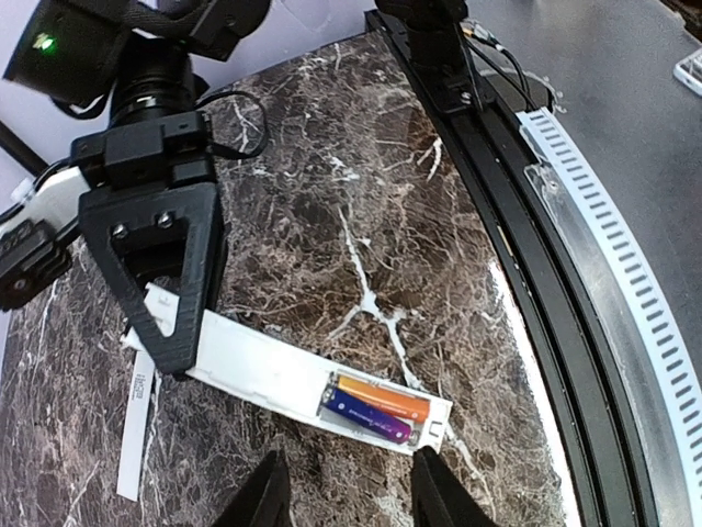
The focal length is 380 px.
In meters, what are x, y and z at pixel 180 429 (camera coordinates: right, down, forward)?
(-0.145, 0.148, 0.296)

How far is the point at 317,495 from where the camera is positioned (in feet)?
0.800

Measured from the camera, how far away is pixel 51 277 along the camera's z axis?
0.522 ft

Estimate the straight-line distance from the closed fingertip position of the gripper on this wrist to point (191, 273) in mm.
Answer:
99

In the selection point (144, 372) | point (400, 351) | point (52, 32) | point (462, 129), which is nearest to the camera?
point (52, 32)

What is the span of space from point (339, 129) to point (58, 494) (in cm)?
54.3

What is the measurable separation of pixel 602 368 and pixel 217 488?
317 millimetres

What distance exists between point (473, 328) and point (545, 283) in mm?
70

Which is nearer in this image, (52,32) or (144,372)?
(52,32)

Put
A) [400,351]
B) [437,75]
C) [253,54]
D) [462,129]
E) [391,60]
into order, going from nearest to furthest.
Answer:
[400,351] < [462,129] < [437,75] < [391,60] < [253,54]

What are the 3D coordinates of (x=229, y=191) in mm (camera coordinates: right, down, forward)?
(-127, -83, 409)

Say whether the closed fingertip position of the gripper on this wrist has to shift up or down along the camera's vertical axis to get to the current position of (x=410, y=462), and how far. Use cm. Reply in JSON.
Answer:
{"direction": "down", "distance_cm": 8.6}

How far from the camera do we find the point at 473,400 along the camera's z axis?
247 millimetres

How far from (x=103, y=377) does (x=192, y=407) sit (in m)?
0.136

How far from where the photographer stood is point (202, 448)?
11.14 inches

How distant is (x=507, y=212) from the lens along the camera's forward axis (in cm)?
30.3

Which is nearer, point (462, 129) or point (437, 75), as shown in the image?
point (462, 129)

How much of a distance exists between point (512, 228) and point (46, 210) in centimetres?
32.9

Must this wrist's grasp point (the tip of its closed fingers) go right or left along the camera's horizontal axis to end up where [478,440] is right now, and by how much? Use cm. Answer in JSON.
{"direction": "right", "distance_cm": 9.3}

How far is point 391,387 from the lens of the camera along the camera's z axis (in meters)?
0.159

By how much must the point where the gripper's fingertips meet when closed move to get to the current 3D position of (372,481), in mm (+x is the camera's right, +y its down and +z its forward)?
(20, 101, 147)

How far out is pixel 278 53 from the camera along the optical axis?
571mm

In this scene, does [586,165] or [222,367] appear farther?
[586,165]

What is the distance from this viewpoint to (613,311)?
9.35 inches

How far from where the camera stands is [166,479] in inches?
10.90

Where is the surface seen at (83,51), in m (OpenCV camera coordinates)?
(-0.133, -0.110, 0.141)

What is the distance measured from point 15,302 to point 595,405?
373 mm
